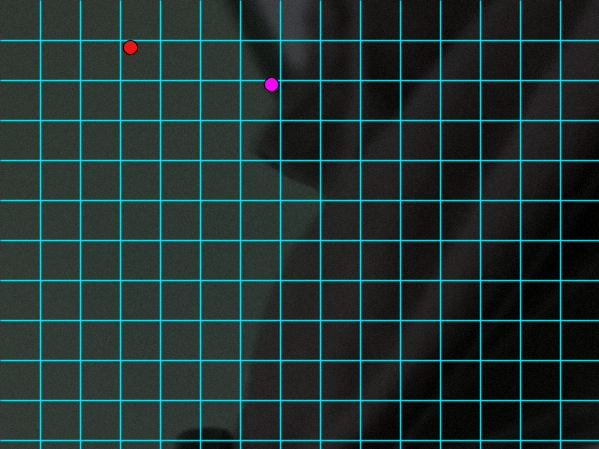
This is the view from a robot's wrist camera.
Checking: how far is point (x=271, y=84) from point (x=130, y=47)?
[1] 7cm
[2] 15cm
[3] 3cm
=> [1] 7cm
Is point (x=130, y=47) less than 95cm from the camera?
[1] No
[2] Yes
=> [2] Yes
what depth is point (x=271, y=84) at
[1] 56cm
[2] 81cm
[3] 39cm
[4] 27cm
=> [3] 39cm
